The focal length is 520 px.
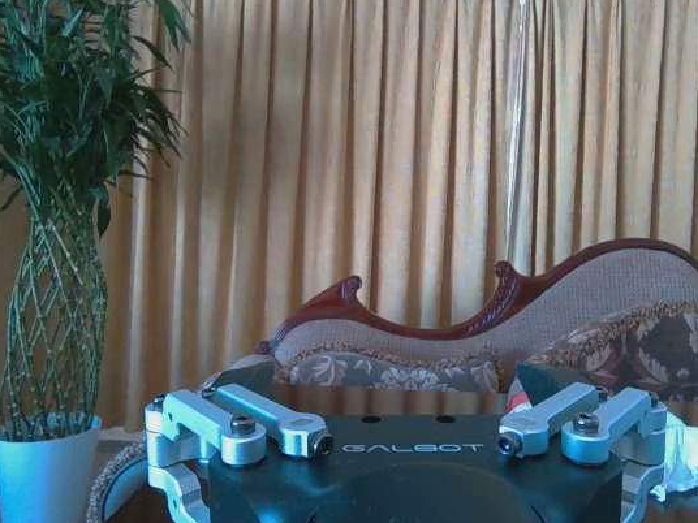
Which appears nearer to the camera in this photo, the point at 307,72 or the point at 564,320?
the point at 564,320

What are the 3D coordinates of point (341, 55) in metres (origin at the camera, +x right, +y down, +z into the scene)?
(-0.033, -0.977, 2.412)

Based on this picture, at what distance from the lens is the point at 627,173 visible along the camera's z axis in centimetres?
239.5

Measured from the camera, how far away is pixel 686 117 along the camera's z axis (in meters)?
2.36

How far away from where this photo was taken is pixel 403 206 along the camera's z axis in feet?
7.88

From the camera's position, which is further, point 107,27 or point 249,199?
point 249,199

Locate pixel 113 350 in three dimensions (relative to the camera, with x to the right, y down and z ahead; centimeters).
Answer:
(-110.2, 41.8, 245.9)

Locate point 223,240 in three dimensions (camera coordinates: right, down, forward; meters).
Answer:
(-0.595, -0.103, 2.470)

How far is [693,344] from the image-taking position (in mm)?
1554

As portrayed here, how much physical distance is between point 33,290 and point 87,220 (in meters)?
0.30

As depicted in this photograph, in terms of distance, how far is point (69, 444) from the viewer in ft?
5.80

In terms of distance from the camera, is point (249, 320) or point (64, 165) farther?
point (249, 320)

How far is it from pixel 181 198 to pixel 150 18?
0.86 m

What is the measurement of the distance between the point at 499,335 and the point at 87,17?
1882 mm

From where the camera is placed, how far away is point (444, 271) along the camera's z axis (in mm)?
2425

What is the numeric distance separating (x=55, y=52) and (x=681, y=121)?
2626 mm

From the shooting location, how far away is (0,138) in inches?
65.74

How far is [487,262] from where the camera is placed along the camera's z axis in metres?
2.38

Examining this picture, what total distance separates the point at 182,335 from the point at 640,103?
8.013 feet

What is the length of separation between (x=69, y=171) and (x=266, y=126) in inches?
36.85

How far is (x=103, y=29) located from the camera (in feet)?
6.05
